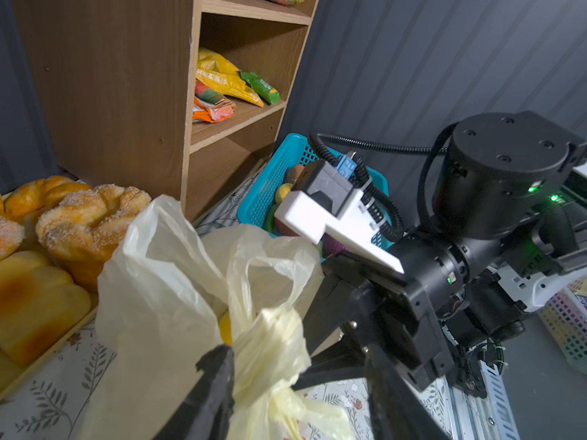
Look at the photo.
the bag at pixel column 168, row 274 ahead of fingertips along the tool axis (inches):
2.3
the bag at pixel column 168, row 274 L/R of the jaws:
left
